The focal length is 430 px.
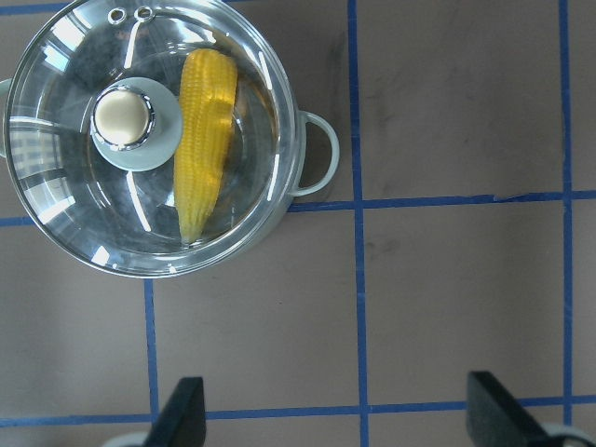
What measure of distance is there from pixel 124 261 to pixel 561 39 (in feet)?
1.661

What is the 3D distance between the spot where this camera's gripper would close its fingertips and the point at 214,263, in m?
0.214

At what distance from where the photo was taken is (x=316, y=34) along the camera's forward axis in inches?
18.72

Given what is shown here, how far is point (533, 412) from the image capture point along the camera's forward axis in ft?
1.628

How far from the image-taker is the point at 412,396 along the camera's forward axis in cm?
49.7

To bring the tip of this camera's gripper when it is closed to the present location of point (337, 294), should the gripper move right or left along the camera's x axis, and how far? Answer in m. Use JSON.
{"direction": "right", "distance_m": 0.028}

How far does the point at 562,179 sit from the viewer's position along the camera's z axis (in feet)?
1.578

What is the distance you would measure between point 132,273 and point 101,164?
13.1cm

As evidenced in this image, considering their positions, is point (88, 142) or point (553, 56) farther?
point (553, 56)

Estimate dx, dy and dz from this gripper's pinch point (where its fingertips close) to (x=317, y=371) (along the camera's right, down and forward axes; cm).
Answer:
(0.5, 11.4, 33.7)

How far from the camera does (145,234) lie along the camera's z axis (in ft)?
1.395

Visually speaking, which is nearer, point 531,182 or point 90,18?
point 90,18

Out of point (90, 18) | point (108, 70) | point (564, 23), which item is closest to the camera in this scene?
point (90, 18)

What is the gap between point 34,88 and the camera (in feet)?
1.160

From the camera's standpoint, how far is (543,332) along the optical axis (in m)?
0.491

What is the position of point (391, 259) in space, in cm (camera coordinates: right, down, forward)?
(10.0, 4.4, 48.9)

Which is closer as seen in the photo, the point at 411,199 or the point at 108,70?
the point at 108,70

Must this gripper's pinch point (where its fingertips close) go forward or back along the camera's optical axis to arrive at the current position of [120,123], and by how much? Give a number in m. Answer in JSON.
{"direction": "forward", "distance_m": 0.132}

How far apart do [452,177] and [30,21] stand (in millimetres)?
506

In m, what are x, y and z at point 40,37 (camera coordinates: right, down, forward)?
(-0.211, -0.147, 0.343)

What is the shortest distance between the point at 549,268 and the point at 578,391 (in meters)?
0.149

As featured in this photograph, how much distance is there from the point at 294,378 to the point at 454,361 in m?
0.185

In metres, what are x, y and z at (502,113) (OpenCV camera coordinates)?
(0.221, -0.120, 0.478)

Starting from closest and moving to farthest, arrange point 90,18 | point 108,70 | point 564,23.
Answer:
point 90,18, point 108,70, point 564,23

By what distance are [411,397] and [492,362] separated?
101 mm

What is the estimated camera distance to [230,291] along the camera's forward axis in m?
0.493

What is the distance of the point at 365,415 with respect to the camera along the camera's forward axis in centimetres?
49.8
